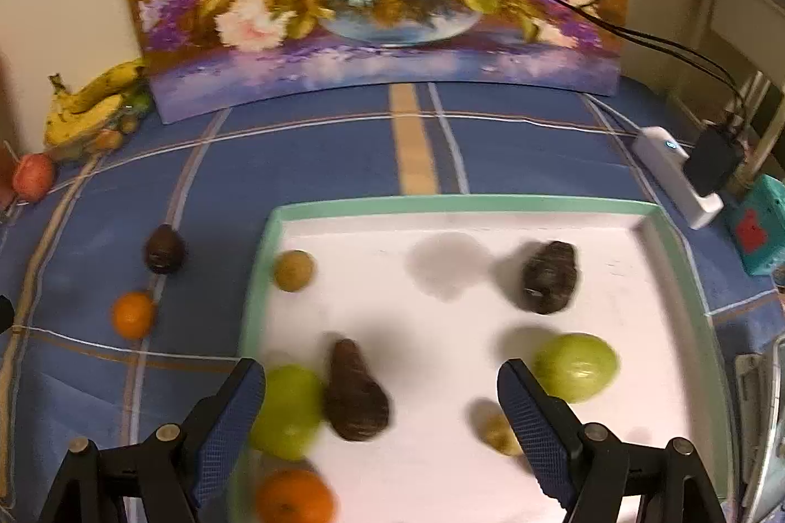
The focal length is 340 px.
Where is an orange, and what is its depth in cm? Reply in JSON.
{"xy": [295, 505], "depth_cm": 12.4}
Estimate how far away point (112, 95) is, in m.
0.306
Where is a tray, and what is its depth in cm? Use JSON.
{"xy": [443, 522], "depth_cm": 13.9}
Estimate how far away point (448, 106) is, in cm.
30.5
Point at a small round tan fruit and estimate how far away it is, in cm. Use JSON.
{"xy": [295, 267], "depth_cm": 20.0}
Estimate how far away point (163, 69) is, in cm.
29.3
